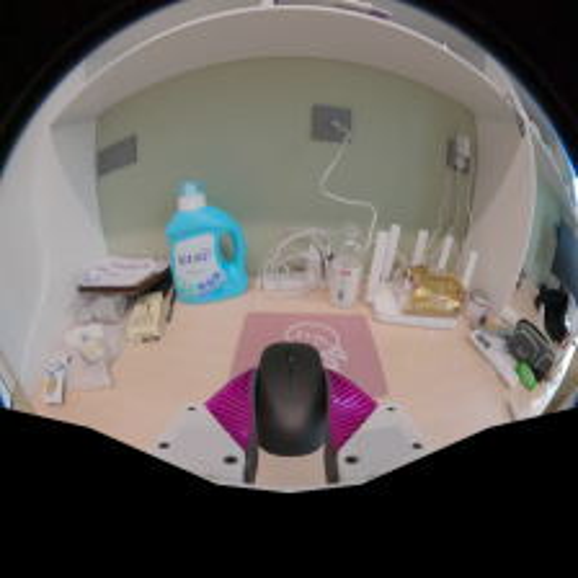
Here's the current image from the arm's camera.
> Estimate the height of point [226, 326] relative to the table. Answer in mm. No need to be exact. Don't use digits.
zero millimetres
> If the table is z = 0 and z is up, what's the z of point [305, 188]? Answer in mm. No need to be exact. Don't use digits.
two hundred forty-one millimetres
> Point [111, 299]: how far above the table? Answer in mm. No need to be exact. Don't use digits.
fifty-nine millimetres
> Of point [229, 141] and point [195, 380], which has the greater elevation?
point [229, 141]
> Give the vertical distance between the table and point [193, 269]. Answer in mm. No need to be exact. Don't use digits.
ninety-three millimetres
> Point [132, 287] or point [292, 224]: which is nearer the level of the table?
point [132, 287]
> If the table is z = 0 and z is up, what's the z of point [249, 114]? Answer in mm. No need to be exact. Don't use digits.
four hundred thirty-two millimetres
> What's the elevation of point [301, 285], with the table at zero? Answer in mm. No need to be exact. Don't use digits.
fifteen millimetres
